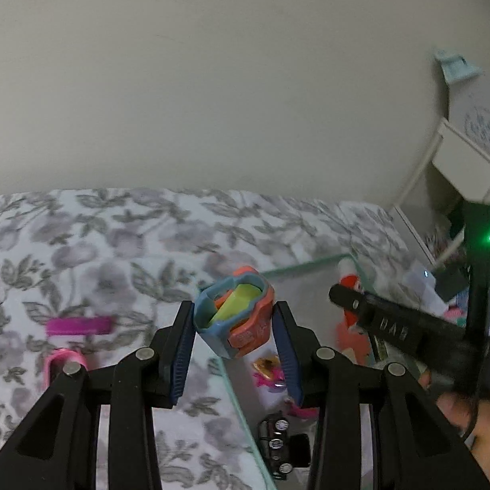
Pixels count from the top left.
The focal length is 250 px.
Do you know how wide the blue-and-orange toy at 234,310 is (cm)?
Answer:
3.9 cm
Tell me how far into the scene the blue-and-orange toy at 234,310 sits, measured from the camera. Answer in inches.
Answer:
4.1 in
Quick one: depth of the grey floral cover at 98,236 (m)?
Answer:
0.303 m
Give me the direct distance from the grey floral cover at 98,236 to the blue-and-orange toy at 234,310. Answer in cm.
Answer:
27.4 cm
